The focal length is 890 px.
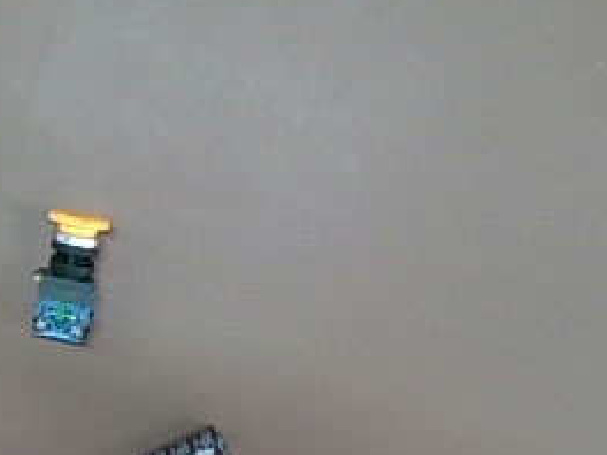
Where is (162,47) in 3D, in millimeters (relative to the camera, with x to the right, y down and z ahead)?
(-89, -111, 568)

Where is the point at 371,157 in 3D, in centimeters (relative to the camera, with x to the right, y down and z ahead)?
(4.1, -4.2, 58.6)

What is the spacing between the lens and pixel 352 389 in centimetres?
58.9

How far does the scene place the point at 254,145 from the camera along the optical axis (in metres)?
0.576

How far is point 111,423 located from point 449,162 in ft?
0.907

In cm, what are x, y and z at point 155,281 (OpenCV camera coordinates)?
(-9.6, 3.5, 57.1)

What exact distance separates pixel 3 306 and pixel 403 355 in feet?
0.866

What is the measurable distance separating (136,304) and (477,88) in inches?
10.00

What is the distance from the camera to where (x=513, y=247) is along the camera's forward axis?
59.8cm

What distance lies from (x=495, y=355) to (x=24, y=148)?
33.4 cm

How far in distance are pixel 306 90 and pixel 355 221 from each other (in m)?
0.088

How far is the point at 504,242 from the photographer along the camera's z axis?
0.597 metres

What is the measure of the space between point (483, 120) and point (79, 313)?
28.2cm

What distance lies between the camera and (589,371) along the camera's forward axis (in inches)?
23.90

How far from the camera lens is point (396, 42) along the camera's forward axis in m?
0.586

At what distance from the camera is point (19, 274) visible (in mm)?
561

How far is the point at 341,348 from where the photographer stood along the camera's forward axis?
23.10 inches

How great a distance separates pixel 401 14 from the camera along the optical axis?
0.586 meters
